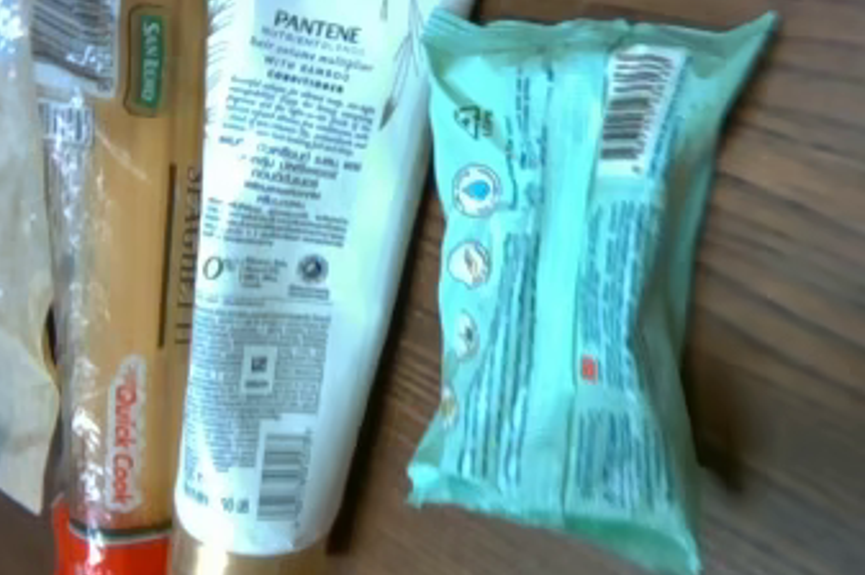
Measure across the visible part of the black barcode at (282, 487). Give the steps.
Physical span ~ 2.5 cm
Edges: (280, 519), (288, 434)
Span in pixels = sqrt((288 - 280)**2 + (519 - 434)**2) = 85 px
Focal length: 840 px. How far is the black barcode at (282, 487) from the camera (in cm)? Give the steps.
Distance = focal length * physical span / span in pixels = 840 * 2.5 / 85 = 24.7 cm
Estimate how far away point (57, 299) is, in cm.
24.8
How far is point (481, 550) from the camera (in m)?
0.251
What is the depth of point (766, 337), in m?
0.198
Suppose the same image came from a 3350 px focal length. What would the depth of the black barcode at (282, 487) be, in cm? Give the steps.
Distance = focal length * physical span / span in pixels = 3350 * 2.5 / 85 = 98.5 cm
